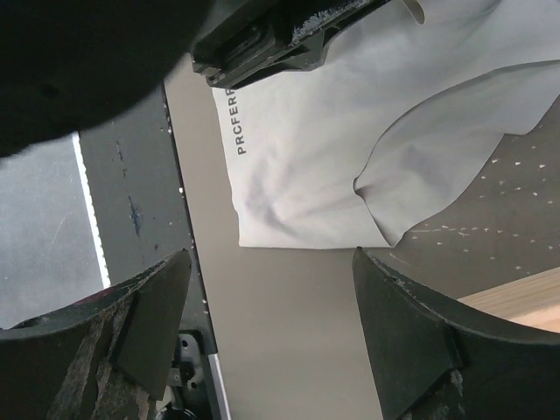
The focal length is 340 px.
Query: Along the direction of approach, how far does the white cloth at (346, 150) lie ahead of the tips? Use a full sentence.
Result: Along the tool axis, the white cloth sits beyond the tool tip by 0.107 meters.
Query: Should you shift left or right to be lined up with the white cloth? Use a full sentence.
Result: With respect to the fingers, the white cloth is located on the right.
